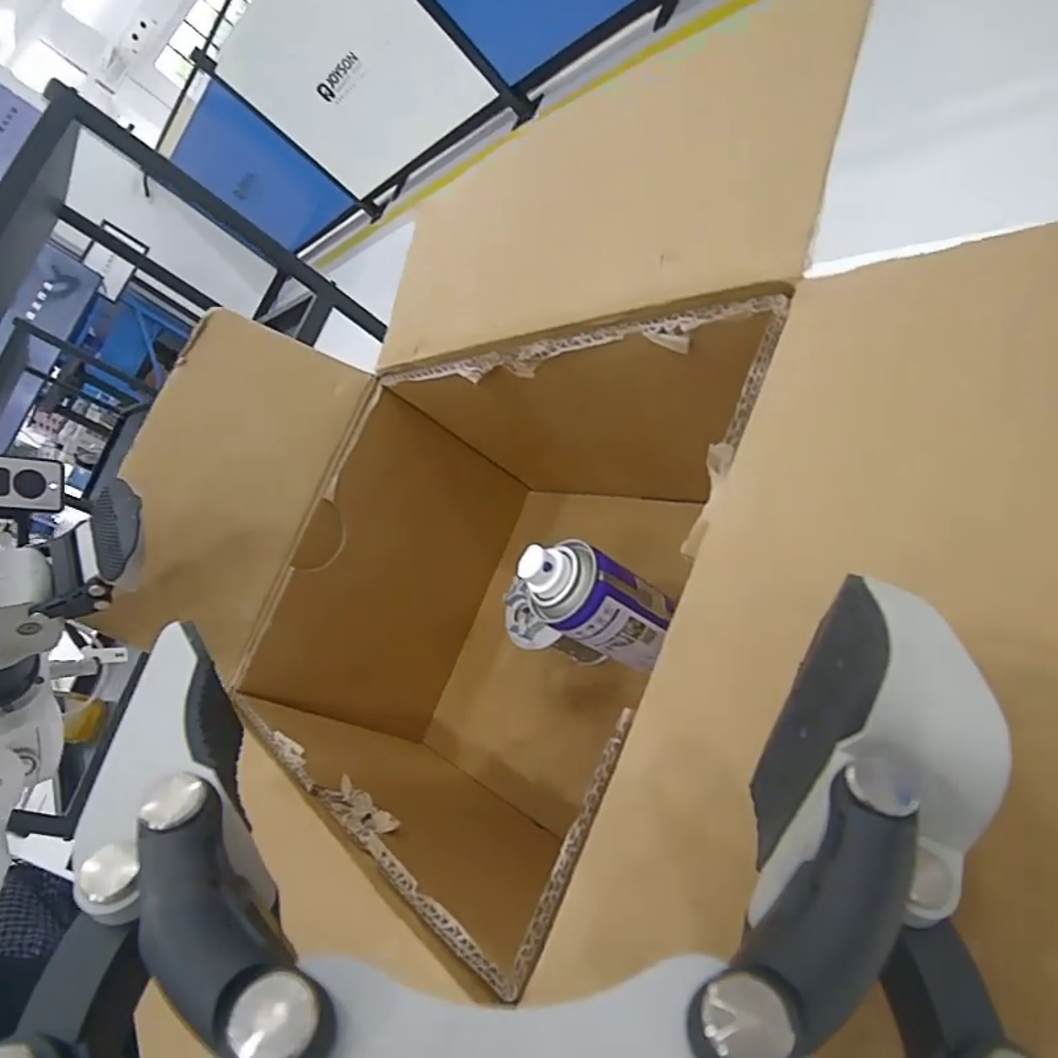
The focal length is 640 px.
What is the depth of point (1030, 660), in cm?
12.8
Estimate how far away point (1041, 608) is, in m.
0.13
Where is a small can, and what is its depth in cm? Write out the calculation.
Position in the image: (586, 596)
Opposite edges: (571, 640), (612, 559)
Apparent size = √((612 − 571)² + (640 − 559)²) = 91 px
Real size ≈ 4.4 cm
Distance from the camera = focal length × real size ÷ apparent size = 640 × 4.4 ÷ 91 = 30.9 cm
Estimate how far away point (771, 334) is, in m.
0.20
